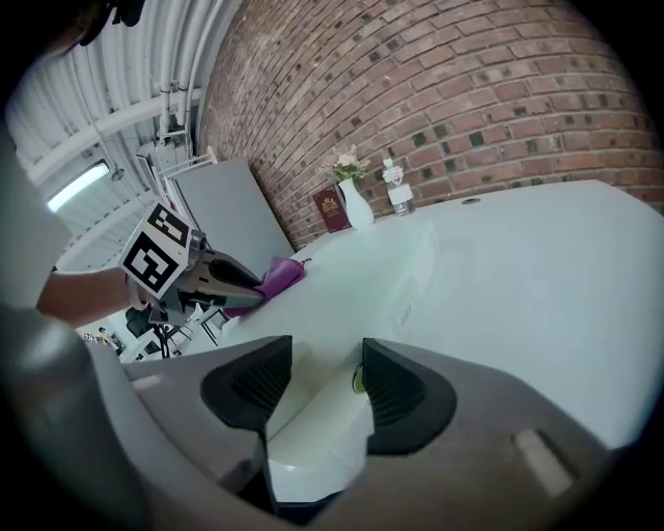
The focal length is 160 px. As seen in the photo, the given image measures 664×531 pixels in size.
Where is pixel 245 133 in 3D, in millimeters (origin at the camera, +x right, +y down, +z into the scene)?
(-599, -942, 889)

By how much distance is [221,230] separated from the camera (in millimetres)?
856

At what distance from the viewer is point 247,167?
969 mm

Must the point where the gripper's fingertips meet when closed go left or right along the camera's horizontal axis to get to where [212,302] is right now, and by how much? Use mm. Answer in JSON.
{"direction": "left", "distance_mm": 145}

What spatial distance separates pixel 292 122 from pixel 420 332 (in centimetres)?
98.2

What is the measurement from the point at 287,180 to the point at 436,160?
2.662 ft

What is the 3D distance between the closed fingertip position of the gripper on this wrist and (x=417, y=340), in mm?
110

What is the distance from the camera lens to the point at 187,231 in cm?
15.6

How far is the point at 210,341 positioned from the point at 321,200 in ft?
9.24

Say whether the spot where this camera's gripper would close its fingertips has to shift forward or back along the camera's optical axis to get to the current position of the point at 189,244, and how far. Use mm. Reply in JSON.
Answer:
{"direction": "forward", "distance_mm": 41}

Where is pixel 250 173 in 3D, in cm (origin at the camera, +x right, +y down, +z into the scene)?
(-55.0, -63.1, 98.6)

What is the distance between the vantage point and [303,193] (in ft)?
2.94

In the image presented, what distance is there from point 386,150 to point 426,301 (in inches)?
22.99

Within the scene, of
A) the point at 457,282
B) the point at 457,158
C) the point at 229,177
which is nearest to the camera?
the point at 457,282

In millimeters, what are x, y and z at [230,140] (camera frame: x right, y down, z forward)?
(-831, -1045, 1034)

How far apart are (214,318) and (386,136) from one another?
3.12 metres

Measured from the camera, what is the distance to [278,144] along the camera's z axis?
2.584 feet

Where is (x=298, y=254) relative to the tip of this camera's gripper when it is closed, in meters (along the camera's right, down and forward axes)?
(-0.134, -0.083, 0.662)

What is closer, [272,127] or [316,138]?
[316,138]

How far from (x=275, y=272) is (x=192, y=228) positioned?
0.14 m

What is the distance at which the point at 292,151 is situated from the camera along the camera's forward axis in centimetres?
76.5

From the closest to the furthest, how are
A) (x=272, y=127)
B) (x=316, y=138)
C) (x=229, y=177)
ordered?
(x=316, y=138)
(x=272, y=127)
(x=229, y=177)

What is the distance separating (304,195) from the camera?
2.954 feet

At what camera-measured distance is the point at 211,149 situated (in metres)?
1.17

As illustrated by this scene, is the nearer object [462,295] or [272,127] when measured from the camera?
[462,295]

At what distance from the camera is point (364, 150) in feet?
1.80

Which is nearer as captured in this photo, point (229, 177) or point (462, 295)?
point (462, 295)
